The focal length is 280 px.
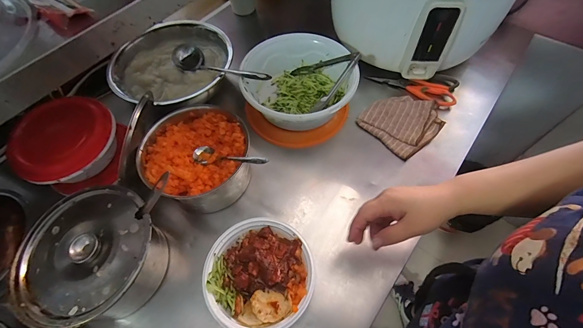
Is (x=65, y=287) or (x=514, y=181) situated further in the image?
(x=65, y=287)

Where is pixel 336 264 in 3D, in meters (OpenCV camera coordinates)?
(0.078, 0.175, 0.490)

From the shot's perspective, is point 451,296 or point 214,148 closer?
point 451,296

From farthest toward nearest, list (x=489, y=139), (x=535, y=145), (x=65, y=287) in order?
(x=489, y=139) → (x=535, y=145) → (x=65, y=287)

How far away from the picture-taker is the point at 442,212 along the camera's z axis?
33.7cm

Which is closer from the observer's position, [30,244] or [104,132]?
[30,244]

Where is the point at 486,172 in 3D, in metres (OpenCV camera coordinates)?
(0.234, 0.010, 0.340)

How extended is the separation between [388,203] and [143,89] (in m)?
0.596

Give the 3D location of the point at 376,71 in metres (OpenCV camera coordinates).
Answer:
(0.214, -0.232, 0.710)

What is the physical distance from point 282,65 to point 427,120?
1.200 ft

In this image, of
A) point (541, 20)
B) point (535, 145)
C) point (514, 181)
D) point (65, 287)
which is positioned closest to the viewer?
point (514, 181)

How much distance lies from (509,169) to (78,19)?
58.4 cm

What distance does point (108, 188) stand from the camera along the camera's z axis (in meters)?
0.458

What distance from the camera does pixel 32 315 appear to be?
0.374 m

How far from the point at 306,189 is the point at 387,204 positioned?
230 millimetres

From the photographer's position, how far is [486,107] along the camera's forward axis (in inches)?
25.57

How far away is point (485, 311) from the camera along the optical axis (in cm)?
22.4

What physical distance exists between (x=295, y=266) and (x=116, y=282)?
25.1 centimetres

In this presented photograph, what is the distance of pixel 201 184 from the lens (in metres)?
0.488

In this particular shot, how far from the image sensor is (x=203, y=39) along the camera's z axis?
75.5cm

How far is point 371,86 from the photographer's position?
0.721 m

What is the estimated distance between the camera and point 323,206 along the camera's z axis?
1.786 feet

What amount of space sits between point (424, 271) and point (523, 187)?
1.103 metres
